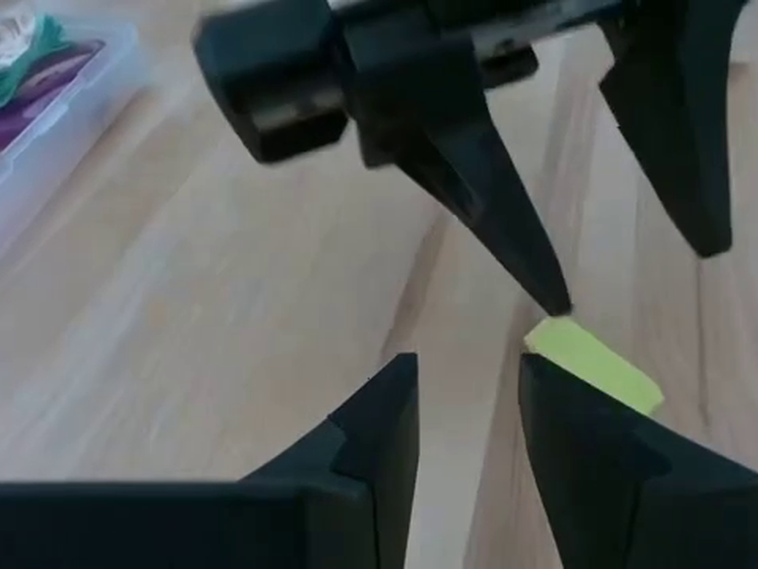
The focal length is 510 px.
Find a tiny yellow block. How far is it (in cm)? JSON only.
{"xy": [558, 339], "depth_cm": 19.9}
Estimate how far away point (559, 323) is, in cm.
20.3
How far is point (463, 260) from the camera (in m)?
0.231
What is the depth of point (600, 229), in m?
0.236
